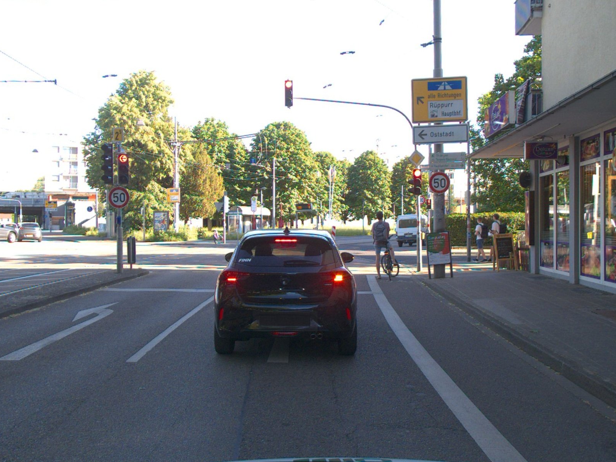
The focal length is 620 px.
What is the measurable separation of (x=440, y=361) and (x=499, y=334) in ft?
6.98

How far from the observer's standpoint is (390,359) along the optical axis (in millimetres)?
7211

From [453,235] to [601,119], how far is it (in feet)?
83.6

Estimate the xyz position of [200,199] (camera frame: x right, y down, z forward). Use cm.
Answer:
(-1080, -307, 6262)

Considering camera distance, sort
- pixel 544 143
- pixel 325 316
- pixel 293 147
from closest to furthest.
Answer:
pixel 325 316
pixel 544 143
pixel 293 147

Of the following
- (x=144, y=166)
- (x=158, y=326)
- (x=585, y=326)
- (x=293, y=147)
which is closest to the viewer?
(x=585, y=326)

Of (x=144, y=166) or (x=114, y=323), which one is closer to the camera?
(x=114, y=323)

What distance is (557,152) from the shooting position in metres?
15.3

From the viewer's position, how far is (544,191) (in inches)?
658

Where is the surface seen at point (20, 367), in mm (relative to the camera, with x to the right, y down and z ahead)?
(-3017, 1371, 6554)

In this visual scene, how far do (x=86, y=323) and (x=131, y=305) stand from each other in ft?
6.89

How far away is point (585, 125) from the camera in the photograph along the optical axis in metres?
12.5

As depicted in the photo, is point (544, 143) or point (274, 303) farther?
point (544, 143)

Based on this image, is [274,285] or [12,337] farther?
[12,337]

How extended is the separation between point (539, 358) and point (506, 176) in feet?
115

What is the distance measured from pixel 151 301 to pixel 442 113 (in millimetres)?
9780

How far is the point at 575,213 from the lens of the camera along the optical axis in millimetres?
13802

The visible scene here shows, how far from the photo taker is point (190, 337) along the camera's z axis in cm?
843

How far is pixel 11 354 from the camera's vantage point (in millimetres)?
7195

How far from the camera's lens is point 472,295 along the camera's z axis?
12578mm

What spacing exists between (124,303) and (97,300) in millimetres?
846

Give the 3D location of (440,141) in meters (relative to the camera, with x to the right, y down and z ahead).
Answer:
(3.74, -2.41, 17.48)

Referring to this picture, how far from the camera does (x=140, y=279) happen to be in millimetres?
17119
